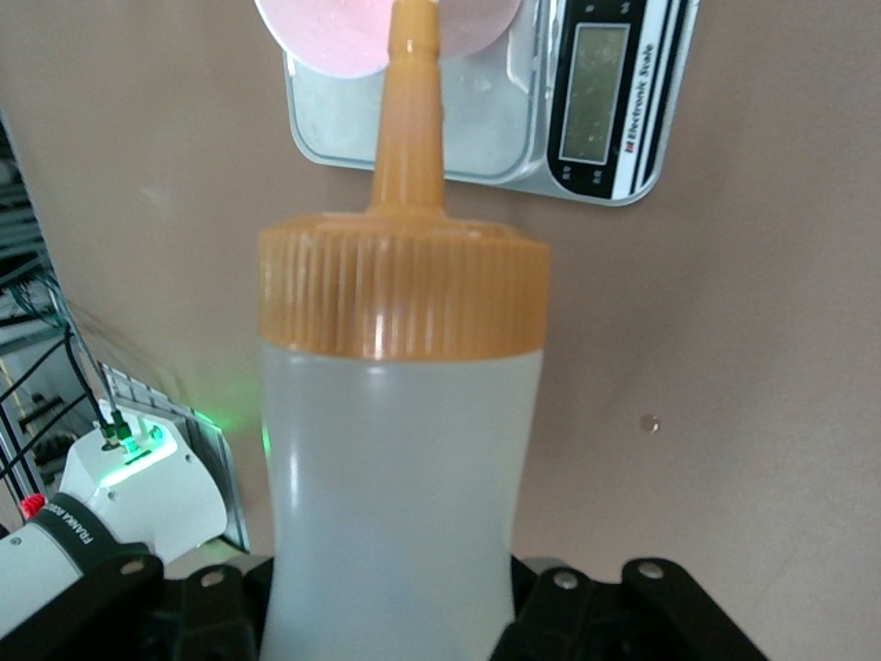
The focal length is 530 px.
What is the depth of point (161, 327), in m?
0.54
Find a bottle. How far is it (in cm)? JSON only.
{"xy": [402, 310], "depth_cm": 7.4}
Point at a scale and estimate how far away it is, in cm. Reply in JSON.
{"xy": [560, 109], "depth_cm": 23.8}
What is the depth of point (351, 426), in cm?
7.7
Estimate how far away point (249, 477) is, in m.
0.56
